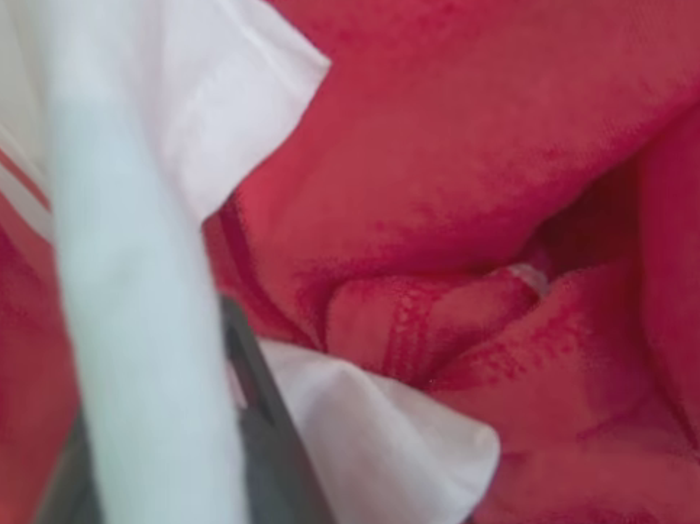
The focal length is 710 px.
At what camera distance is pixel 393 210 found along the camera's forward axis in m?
0.130

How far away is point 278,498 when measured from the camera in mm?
67

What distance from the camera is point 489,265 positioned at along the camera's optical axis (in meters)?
0.138

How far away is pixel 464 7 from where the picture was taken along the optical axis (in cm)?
14.0

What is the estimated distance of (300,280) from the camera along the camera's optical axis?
0.136 m

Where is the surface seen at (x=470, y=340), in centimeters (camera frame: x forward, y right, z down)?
(13.2, 2.1, 1.4)

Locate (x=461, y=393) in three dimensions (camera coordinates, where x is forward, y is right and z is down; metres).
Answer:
(0.128, 0.019, 0.023)

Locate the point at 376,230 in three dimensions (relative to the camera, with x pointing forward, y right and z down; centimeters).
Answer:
(13.2, 0.5, -0.6)

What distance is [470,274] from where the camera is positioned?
0.138 meters

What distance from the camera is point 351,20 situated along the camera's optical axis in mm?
144

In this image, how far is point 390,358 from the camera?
133 mm

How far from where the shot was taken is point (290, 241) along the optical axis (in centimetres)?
13.4
